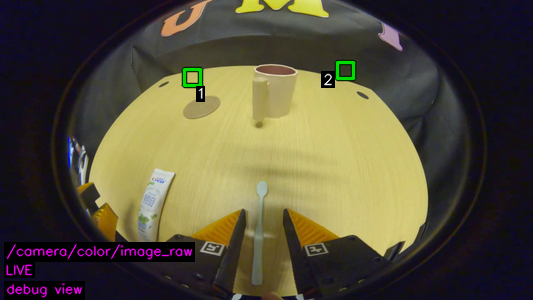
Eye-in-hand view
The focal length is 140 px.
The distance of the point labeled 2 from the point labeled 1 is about 626mm.
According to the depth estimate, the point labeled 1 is 384mm from the camera.
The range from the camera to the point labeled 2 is 371mm.
